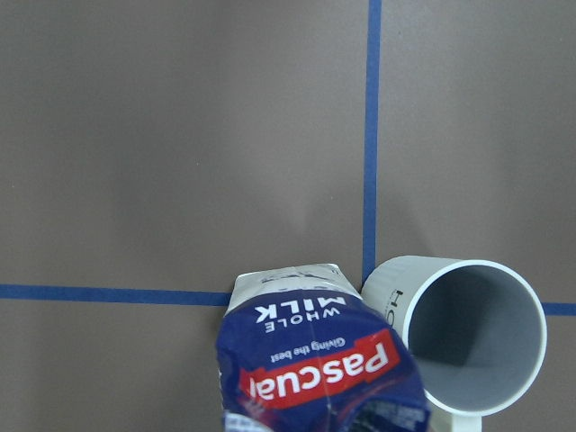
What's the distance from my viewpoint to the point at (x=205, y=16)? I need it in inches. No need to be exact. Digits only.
12

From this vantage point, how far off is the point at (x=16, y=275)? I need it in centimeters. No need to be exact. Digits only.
29

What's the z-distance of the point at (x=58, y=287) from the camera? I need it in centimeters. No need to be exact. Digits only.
29

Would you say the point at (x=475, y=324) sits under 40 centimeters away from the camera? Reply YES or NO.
YES.

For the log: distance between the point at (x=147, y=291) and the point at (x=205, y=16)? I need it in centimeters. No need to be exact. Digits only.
21

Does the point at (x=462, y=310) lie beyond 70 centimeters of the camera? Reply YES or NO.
NO.

